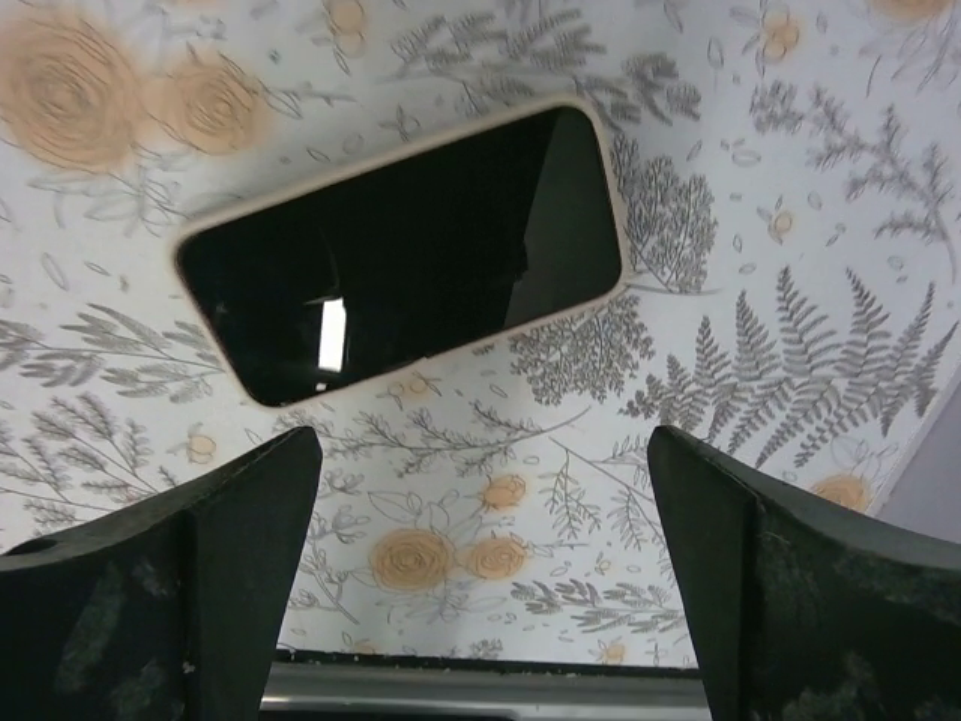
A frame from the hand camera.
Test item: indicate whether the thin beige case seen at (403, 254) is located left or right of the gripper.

Should be left.

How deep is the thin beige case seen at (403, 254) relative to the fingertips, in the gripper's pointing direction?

That'd be 0.078 m.

